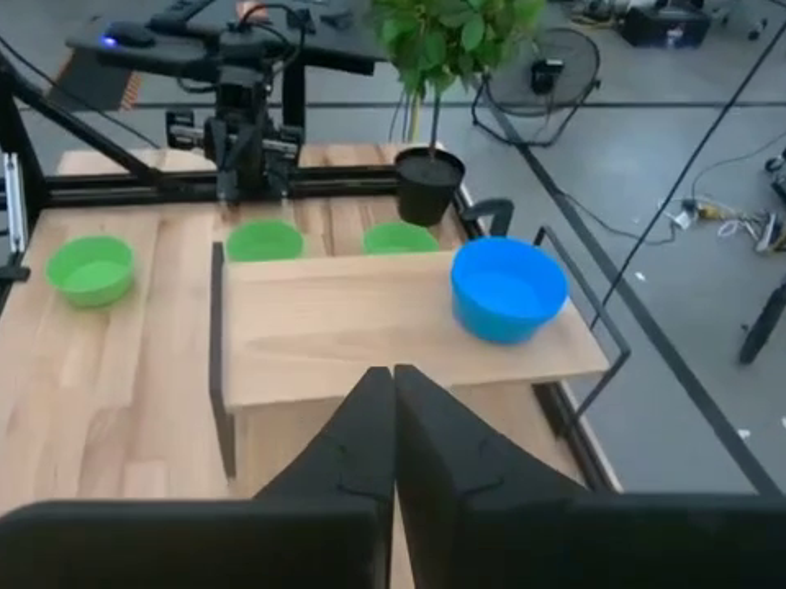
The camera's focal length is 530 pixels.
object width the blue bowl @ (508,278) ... 11.8 centimeters
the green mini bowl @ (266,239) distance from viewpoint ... 83.7 centimeters
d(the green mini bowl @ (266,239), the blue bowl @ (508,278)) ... 39.5 centimeters
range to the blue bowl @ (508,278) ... 60.0 centimeters
